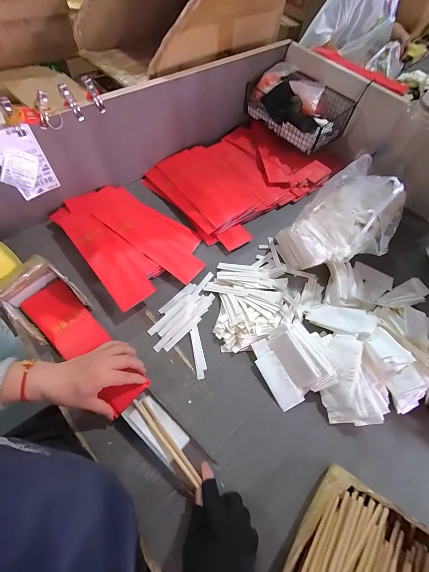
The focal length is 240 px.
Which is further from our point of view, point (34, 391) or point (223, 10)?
point (223, 10)

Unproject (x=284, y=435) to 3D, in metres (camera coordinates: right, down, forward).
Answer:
(0.120, 0.254, 0.409)

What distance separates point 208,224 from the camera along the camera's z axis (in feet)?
1.85

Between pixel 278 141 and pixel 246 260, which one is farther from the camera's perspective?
pixel 278 141

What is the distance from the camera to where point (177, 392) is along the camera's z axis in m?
0.43

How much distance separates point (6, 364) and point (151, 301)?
0.804 feet

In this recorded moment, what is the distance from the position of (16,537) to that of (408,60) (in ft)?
6.06

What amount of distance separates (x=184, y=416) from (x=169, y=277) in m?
0.28

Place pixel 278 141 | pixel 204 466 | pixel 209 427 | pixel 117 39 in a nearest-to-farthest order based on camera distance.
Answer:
pixel 204 466, pixel 209 427, pixel 278 141, pixel 117 39

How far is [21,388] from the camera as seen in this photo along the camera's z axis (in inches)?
12.53

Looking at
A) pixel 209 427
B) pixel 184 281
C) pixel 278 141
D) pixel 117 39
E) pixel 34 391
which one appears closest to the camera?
pixel 34 391

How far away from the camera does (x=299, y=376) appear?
42.5 centimetres

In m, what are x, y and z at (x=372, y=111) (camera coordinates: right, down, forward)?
(0.420, -0.464, 0.640)

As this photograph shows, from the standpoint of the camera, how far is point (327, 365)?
1.374 ft

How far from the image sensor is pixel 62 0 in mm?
781

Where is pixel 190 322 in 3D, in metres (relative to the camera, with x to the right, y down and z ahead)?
(-0.049, 0.072, 0.481)

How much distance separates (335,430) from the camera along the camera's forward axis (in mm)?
421

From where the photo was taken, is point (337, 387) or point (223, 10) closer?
point (337, 387)

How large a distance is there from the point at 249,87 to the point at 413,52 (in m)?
1.08

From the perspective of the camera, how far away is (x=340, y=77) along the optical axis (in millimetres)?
639

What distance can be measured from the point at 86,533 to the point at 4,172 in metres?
0.56

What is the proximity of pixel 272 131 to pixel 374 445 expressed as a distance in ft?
2.66

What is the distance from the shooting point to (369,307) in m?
0.51
